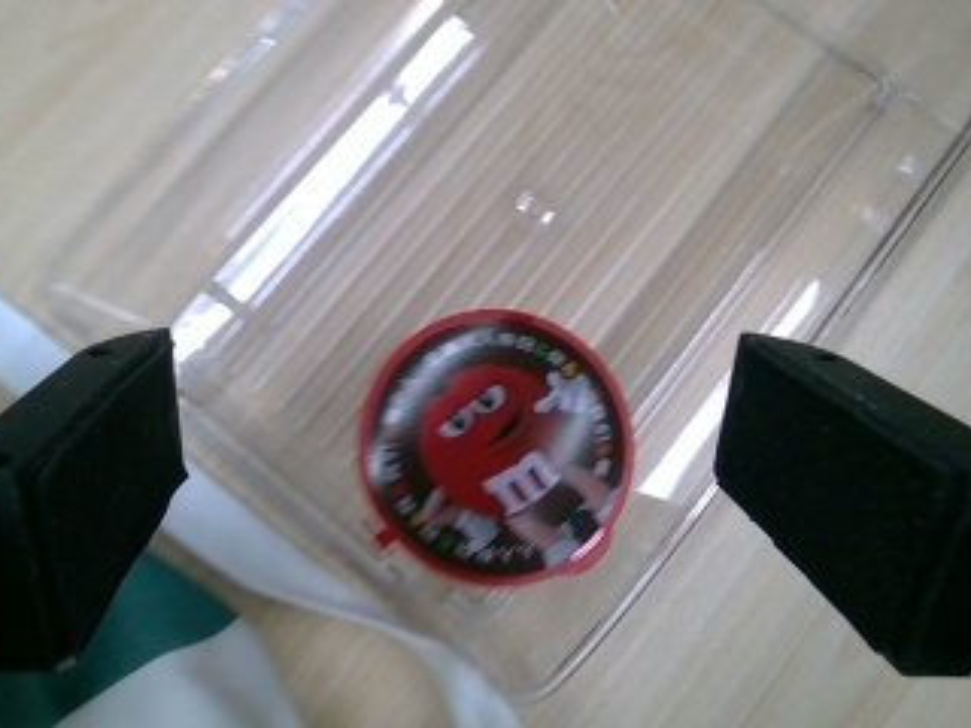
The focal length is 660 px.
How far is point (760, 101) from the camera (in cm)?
24.9
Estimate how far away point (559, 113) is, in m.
0.249
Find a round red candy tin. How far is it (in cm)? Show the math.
Location: (496, 447)
Edges: (359, 448), (632, 448)
Size in the image = 632 - 359 = 273 px
True size ~ 6.4 cm
Depth = focal length * true size / size in the image = 660 * 6.4 / 273 = 15.5 cm
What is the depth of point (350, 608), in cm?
22.1
